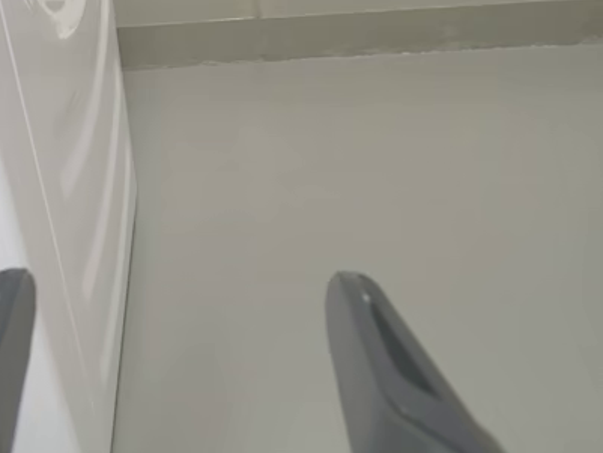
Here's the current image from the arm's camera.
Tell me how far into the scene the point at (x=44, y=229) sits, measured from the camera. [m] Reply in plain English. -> Looking through the camera, the point at (x=44, y=229) is about 0.394 m away.
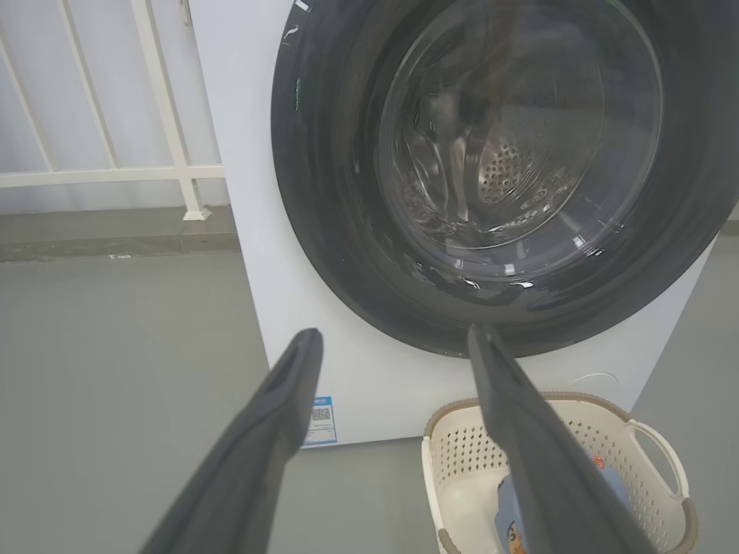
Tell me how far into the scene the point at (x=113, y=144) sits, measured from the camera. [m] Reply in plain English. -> Looking through the camera, the point at (x=113, y=144) is about 1.207 m away.
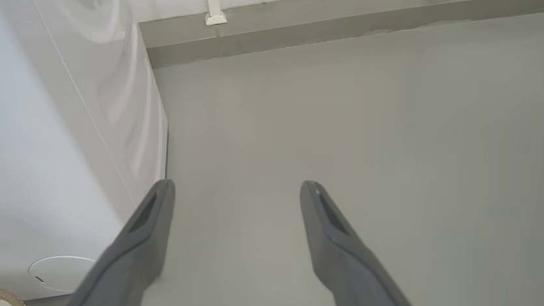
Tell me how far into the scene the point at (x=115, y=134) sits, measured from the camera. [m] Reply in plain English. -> Looking through the camera, the point at (x=115, y=134) is about 0.383 m away.
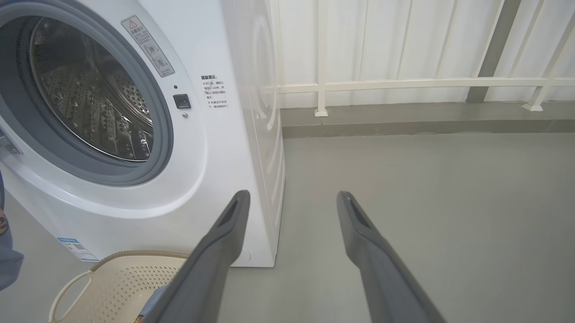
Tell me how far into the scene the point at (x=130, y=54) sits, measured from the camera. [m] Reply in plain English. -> Looking through the camera, the point at (x=130, y=54) is about 0.298 m away.
